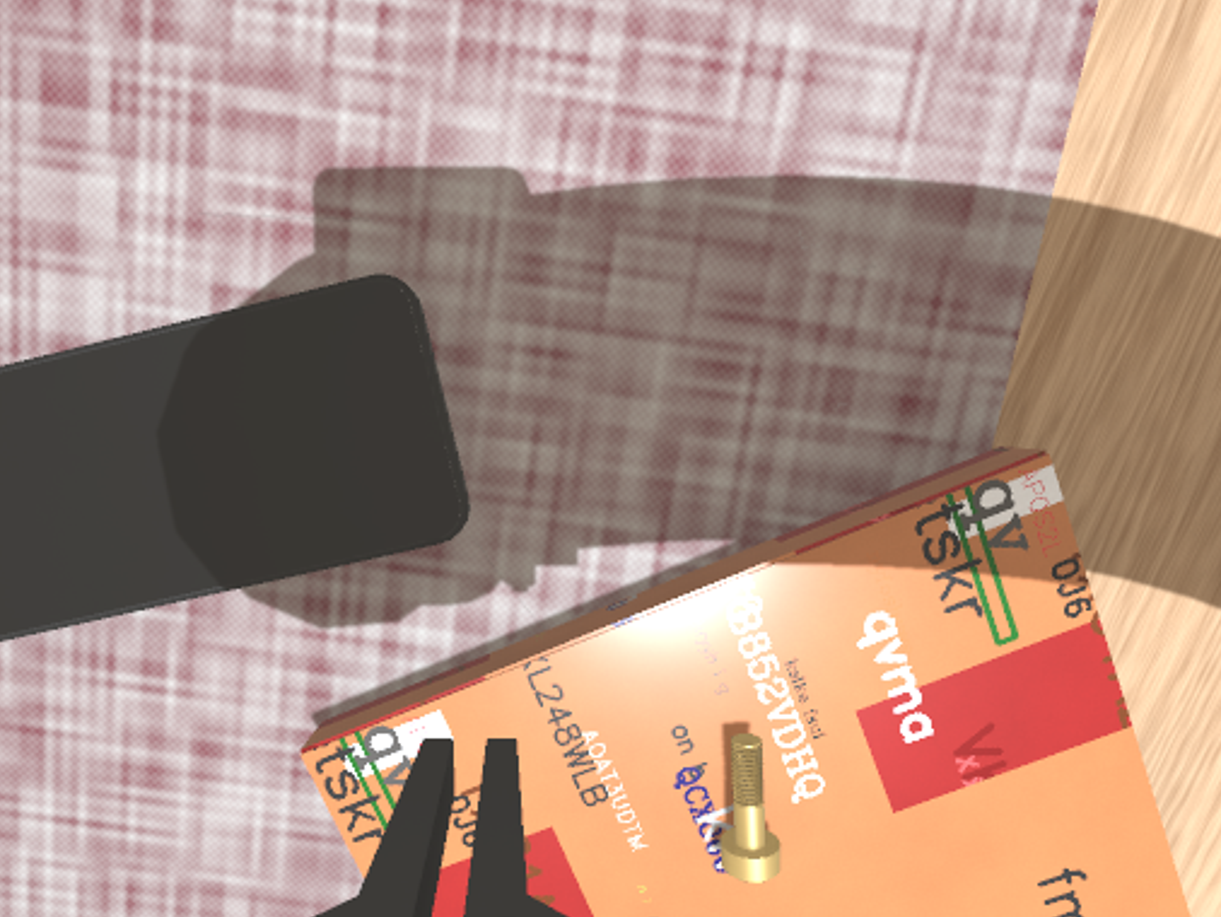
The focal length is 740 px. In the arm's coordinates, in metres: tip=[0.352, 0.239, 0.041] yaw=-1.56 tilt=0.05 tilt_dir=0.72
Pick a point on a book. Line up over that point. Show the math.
Book: at (881, 771)
Where the gripper would land: (507, 619)
Offset right in the picture ≈ 0.102 m
Offset up in the picture ≈ -0.036 m
Picture right, in the arm's axes = (cos(yaw), sin(yaw)) = (cos(-1.56), sin(-1.56)) = (0.011, -1.000)
Picture up, in the arm's axes = (-sin(yaw), cos(yaw)) = (1.000, 0.011)
Move = offset right × picture right + offset up × picture up = 0.102 × (0.011, -1.000) + (-0.036) × (1.000, 0.011) = (-0.035, -0.102) m
New position = tip + move = (0.352, 0.239) + (-0.035, -0.102) = (0.317, 0.137) m
Distance to move = √((-0.035)² + (-0.102)²) = 0.108 m
Lined up before the move (within 0.02 m)? 0.108 ≥ 0.02, so no
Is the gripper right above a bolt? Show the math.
Bolt: at (749, 836)
Where the gripper would land: (507, 619)
Offset right in the picture ≈ 0.064 m
Offset up in the picture ≈ -0.049 m
Picture right, in the arm's axes = (cos(yaw), sin(yaw)) = (cos(-1.56), sin(-1.56)) = (0.011, -1.000)
Picture up, in the arm's axes = (-sin(yaw), cos(yaw)) = (1.000, 0.011)
Move = offset right × picture right + offset up × picture up = 0.064 × (0.011, -1.000) + (-0.049) × (1.000, 0.011) = (-0.048, -0.065) m
New position = tip + move = (0.352, 0.239) + (-0.048, -0.065) = (0.304, 0.174) m
Distance to move = √((-0.048)² + (-0.065)²) = 0.081 m
Lined up (within 0.02 m)? 0.081 ≥ 0.02, so no
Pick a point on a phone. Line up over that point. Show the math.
Phone: at (184, 459)
Where the gripper would land: (507, 619)
Offset right in the picture ≈ -0.086 m
Offset up in the picture ≈ 0.046 m
Picture right, in the arm's axes = (cos(yaw), sin(yaw)) = (cos(-1.56), sin(-1.56)) = (0.011, -1.000)
Picture up, in the arm's axes = (-sin(yaw), cos(yaw)) = (1.000, 0.011)
Move = offset right × picture right + offset up × picture up = -0.086 × (0.011, -1.000) + 0.046 × (1.000, 0.011) = (0.045, 0.087) m
New position = tip + move = (0.352, 0.239) + (0.045, 0.087) = (0.397, 0.326) m
Distance to move = √(0.045² + 0.087²) = 0.098 m
Lined up before the move (within 0.02 m)? 0.098 ≥ 0.02, so no
